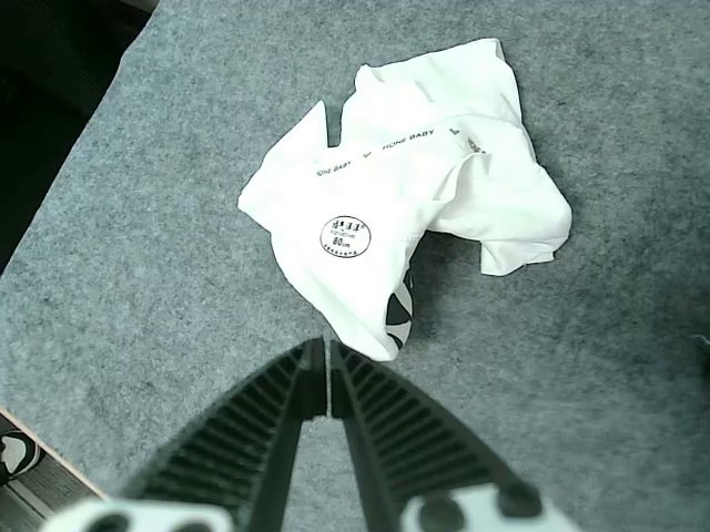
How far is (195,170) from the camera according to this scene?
368 millimetres

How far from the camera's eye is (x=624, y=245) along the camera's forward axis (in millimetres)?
288

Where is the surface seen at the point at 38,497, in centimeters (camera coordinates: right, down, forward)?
(-69.1, 50.8, 109.7)

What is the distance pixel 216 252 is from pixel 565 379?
9.38 inches

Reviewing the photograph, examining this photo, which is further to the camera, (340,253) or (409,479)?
(340,253)

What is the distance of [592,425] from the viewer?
0.907 ft

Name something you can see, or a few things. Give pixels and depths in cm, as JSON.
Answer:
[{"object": "white shirt", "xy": [404, 187], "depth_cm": 25.4}]

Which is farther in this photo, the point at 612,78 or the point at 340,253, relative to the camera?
the point at 612,78

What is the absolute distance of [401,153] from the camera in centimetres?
26.2

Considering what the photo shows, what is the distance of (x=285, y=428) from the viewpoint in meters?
0.102

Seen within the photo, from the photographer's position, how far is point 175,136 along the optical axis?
378 mm

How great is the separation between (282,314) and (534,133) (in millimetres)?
198

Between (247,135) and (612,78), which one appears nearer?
(612,78)

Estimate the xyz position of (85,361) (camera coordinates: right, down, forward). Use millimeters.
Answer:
(-191, 69, 361)

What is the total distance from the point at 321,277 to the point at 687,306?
201 mm

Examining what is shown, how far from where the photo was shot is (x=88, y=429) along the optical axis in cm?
35.0

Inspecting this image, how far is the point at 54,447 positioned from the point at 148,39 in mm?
315

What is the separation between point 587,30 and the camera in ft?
1.039
